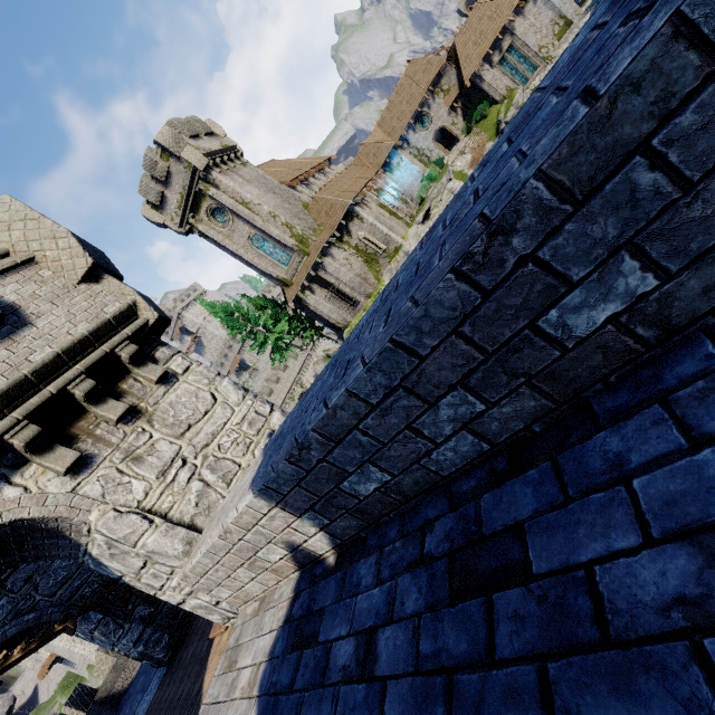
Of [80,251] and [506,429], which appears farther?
[80,251]

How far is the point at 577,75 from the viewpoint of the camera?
4.41ft

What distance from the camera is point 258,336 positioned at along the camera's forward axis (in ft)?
114

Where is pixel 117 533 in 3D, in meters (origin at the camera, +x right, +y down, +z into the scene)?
(-3.31, 2.43, 4.93)

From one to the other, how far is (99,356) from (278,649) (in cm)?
526

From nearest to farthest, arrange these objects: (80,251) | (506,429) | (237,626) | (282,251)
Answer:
(506,429)
(237,626)
(80,251)
(282,251)

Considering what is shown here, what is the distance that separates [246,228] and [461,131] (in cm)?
2657

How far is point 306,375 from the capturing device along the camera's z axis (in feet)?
202

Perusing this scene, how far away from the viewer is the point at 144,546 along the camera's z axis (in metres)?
5.02

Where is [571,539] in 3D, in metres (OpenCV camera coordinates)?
(0.90, 0.76, 1.51)

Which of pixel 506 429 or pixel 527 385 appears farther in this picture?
pixel 506 429

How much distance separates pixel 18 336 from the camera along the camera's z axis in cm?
548

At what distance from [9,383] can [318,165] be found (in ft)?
139

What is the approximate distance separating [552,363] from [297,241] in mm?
30479

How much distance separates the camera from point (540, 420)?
6.45 ft

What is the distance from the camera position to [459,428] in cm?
212

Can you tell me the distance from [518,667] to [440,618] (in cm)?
53

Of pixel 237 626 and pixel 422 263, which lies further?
pixel 237 626

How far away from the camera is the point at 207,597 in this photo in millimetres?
5762

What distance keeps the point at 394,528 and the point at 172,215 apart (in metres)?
34.3

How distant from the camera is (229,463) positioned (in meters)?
6.45

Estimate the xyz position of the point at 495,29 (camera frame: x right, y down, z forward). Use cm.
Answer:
(1258, -2989, 3259)

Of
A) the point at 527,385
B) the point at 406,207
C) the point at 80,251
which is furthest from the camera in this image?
the point at 406,207
